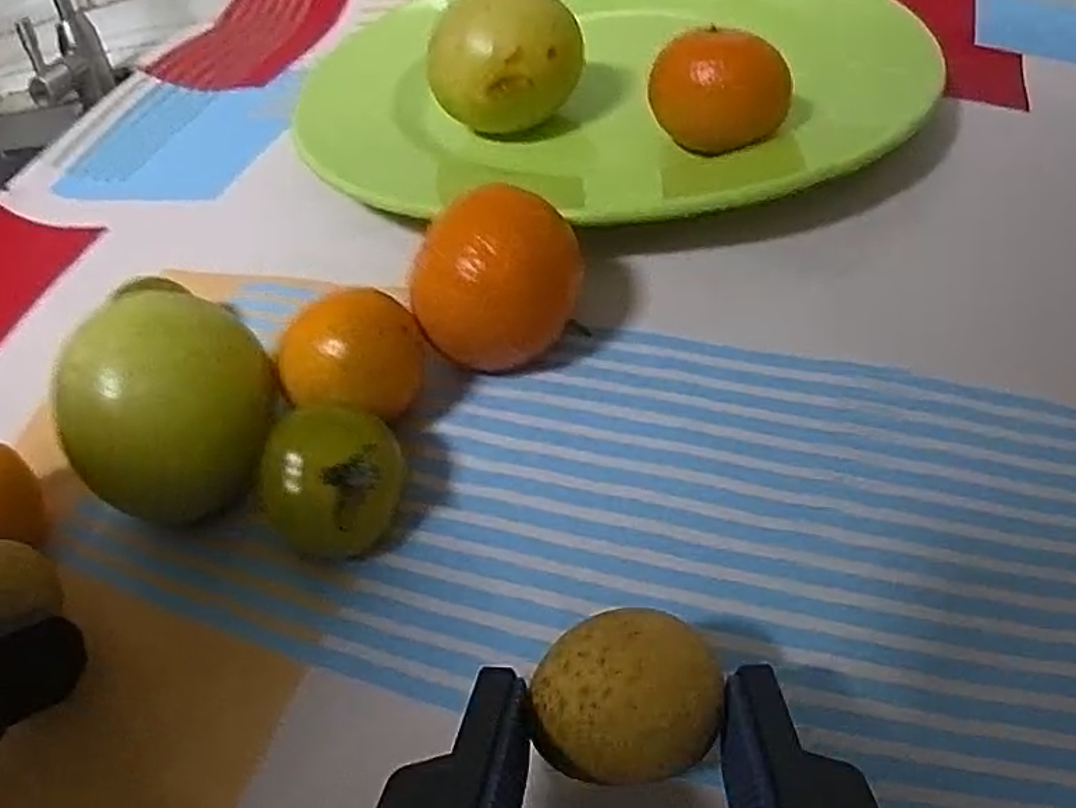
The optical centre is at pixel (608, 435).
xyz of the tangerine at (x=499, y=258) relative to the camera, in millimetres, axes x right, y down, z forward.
[-26, -41, 172]

